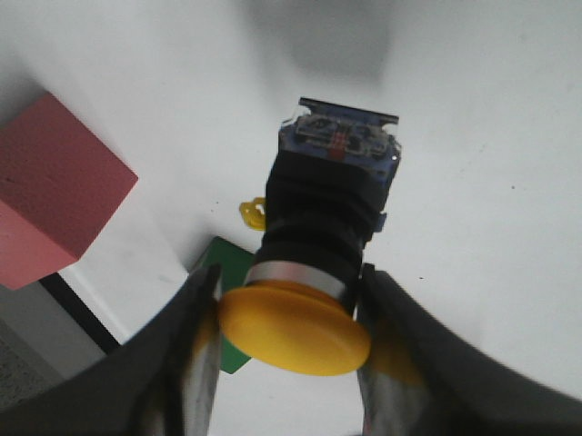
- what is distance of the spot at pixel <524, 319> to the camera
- About 24.6 cm.
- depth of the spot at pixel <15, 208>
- About 18.1 cm.
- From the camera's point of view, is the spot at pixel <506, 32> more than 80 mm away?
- Yep.
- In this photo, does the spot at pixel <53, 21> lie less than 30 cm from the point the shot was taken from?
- Yep.
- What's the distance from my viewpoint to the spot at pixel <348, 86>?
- About 17.7 cm.
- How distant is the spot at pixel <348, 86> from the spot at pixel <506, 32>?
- About 5.7 cm.
